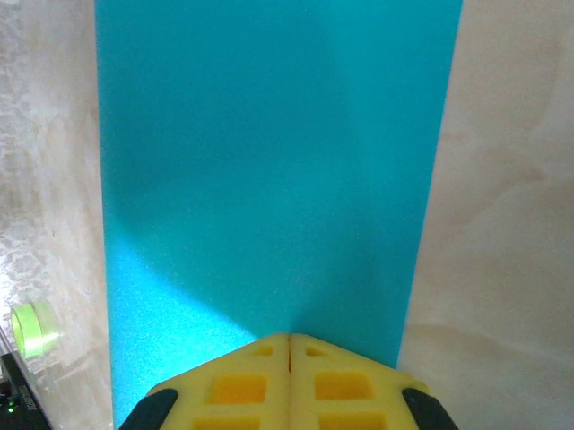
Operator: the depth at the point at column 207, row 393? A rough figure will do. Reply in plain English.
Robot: From the lens, the point at column 207, row 393 is about 64 millimeters away.
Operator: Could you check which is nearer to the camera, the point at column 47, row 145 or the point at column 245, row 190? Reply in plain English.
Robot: Of the point at column 47, row 145 and the point at column 245, row 190, the camera is closer to the point at column 245, row 190.
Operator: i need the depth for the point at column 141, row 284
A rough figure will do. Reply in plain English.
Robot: Relative to the camera, the point at column 141, row 284 sits at a depth of 149 millimeters.
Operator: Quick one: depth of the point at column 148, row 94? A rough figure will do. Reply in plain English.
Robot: The point at column 148, row 94 lies at roughly 124 millimeters from the camera.
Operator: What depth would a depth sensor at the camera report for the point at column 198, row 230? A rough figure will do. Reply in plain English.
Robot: Looking through the camera, the point at column 198, row 230 is about 115 millimeters away.
